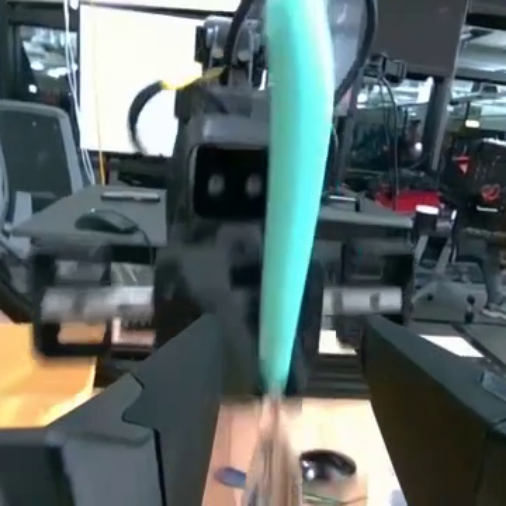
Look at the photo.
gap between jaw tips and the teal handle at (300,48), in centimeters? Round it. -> Approximately 6 cm.
